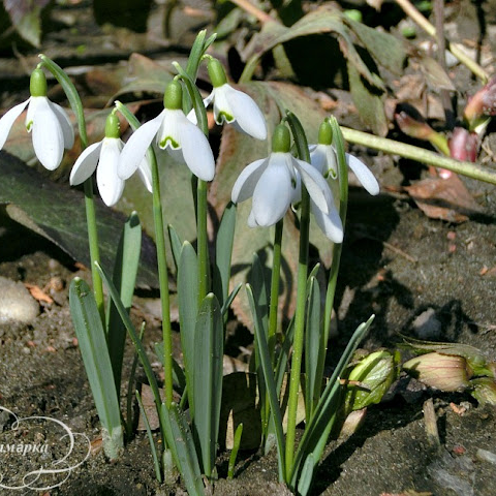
Of the strap-shaped green leaf near [96, 365] and the brown dead leaf near [443, 198], nearest the camera position is the strap-shaped green leaf.
Measured from the camera, the narrow green leaf near [268, 381] is 389 mm away.
Depth-wise, pixel [64, 196] exceeds pixel [258, 415] by 87 mm.
As the crow flies, the green stalk near [300, 301] to the nodding white flower near [284, 187] is 53 mm.
From the viewpoint of this photo, the nodding white flower near [284, 187] is 354 mm away.
The front-to-back separation from the green stalk near [300, 301] back to pixel [489, 157] is 240 mm.
